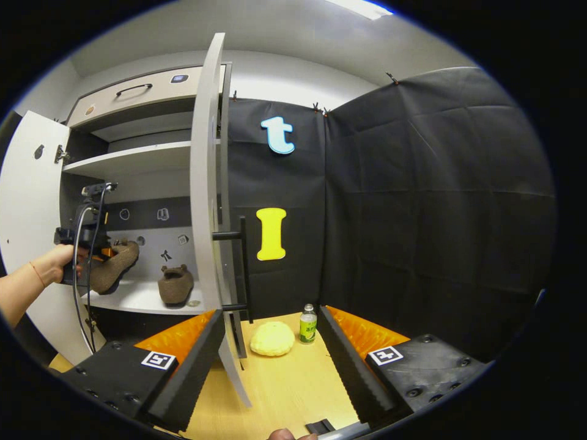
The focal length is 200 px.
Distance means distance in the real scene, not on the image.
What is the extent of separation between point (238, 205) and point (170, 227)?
0.443 metres

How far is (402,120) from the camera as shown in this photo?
0.689m

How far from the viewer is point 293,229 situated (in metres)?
1.145

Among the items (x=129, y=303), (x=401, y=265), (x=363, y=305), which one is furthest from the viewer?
(x=363, y=305)

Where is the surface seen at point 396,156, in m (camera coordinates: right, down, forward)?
(0.474, -0.324, 0.761)

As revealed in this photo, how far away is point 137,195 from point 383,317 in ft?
4.140

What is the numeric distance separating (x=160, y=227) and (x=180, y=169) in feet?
0.839

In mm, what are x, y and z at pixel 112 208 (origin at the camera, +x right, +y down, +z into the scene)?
(-690, -60, 518)

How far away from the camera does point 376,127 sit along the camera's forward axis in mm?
837

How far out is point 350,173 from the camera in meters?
1.046

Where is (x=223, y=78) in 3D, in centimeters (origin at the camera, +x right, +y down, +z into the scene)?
(-16.8, -43.5, 37.0)

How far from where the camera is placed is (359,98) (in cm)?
89.0

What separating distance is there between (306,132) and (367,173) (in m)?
0.517

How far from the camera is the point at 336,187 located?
1145mm

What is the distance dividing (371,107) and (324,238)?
0.927m

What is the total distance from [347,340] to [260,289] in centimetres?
109.6

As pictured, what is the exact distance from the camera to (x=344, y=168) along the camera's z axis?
1.079 m

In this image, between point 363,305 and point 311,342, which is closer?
point 311,342

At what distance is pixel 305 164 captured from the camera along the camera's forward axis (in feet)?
3.801

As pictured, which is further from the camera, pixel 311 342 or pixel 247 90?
pixel 247 90

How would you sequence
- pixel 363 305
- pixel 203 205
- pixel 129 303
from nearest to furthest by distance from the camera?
pixel 203 205 < pixel 129 303 < pixel 363 305

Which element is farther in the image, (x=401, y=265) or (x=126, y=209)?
(x=401, y=265)

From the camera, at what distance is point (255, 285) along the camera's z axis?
3.524 feet
